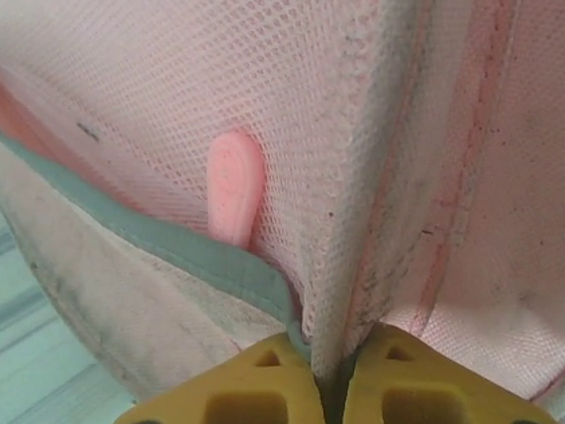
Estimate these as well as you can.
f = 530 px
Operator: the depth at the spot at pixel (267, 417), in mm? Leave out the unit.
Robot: 76
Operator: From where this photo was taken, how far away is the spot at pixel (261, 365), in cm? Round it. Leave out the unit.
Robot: 8
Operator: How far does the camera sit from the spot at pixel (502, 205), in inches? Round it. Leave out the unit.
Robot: 4
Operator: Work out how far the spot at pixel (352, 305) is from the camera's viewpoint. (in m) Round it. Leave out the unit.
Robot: 0.09
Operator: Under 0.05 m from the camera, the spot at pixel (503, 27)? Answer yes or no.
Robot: No
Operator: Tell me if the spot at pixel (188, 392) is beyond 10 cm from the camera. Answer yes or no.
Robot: No
